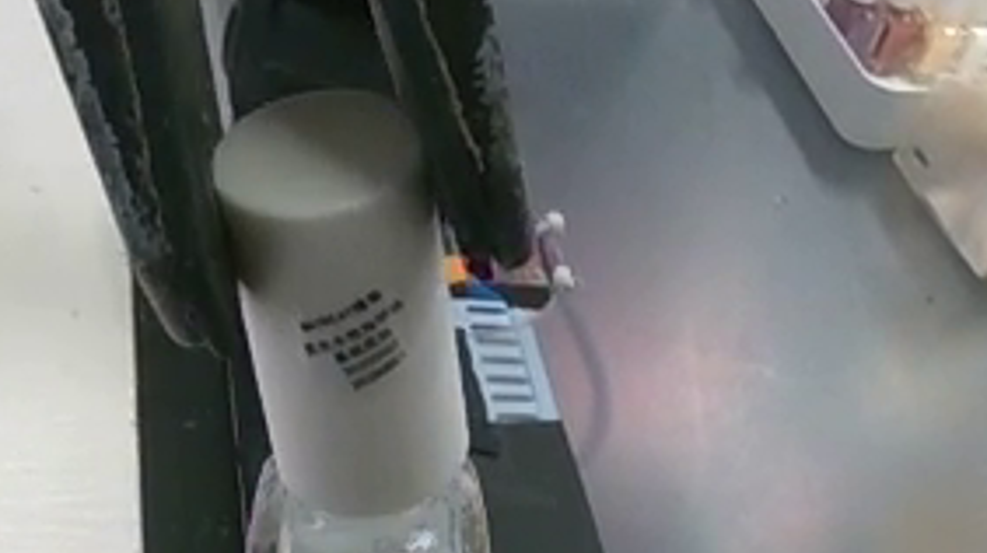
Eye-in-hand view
If a scanner moves across this frame left to right, which of the white cap at [323, 187] or the small bottle at [859, 19] gets scanned earlier?
(1) the white cap
(2) the small bottle
1
Would a person facing the camera need to reach to their left to get the small bottle at [859, 19]?
(1) no
(2) yes
2
Flicking between left and right images of a stereo camera here, which would appear to jump less: the white cap at [323, 187] or the small bottle at [859, 19]?
(1) the white cap
(2) the small bottle
2
If a portrait-mode effect kept the foreground crisp and blurred the background, which of the small bottle at [859, 19] or the white cap at [323, 187] would end up sharper?
(1) the white cap
(2) the small bottle
1
